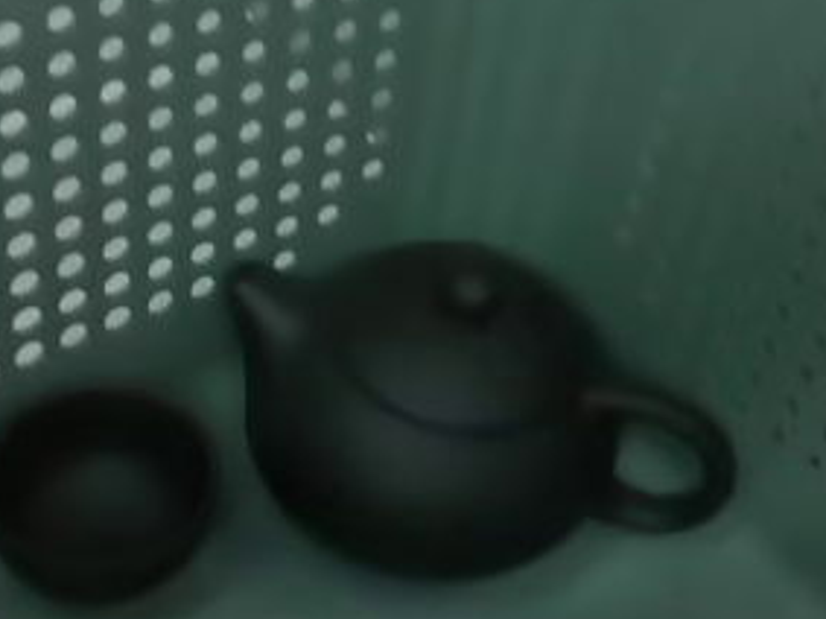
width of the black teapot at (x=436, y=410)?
8.6 centimetres
